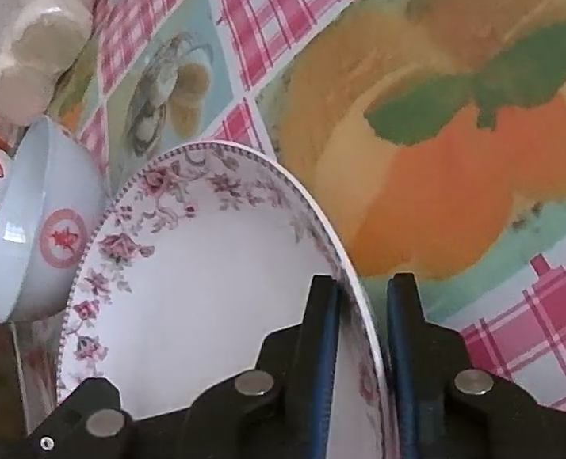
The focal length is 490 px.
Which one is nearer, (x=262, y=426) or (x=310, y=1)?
(x=262, y=426)

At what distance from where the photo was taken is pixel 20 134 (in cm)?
49.4

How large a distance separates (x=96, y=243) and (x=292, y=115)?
106 millimetres

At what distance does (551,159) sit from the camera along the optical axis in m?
0.103

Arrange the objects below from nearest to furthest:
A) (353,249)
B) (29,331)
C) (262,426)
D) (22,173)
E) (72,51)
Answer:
(262,426)
(353,249)
(22,173)
(29,331)
(72,51)

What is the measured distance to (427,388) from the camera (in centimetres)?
8.1

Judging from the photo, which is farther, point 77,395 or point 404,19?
point 77,395

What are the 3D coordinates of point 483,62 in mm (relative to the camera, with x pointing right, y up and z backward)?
(55, 46, -121)

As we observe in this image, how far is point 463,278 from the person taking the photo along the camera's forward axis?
0.115 metres

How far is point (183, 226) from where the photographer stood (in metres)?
0.197

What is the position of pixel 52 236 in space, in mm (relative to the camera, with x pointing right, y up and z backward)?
(-103, -6, -201)

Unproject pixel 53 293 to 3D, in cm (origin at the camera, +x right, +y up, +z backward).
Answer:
(-10.9, -3.3, -21.2)

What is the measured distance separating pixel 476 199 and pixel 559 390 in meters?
0.052

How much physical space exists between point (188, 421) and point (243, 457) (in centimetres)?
1.2

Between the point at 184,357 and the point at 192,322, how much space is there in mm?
15

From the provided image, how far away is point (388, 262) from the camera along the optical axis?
132 mm

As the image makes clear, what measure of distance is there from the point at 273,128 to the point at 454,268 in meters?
0.090

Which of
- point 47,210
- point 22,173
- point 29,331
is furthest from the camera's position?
point 29,331

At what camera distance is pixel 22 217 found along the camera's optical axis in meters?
0.278

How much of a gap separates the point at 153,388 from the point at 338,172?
0.122m

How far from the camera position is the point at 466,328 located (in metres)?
0.112

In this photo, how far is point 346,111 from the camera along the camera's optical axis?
154 mm

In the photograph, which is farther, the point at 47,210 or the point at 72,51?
the point at 72,51
